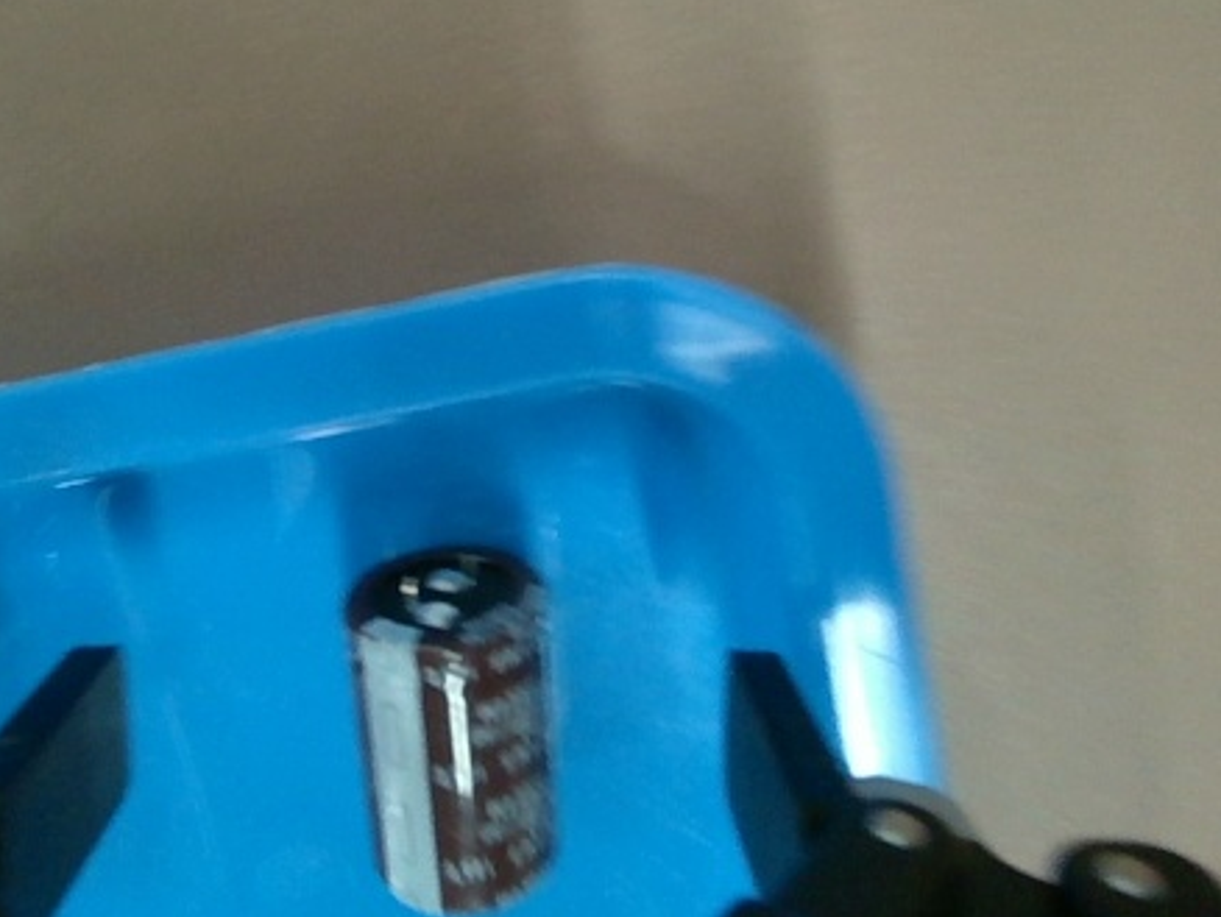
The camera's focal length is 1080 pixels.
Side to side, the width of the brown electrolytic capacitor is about 28 millimetres.
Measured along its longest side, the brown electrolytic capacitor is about 55 millimetres.
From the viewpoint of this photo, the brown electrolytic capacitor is 158 millimetres away.
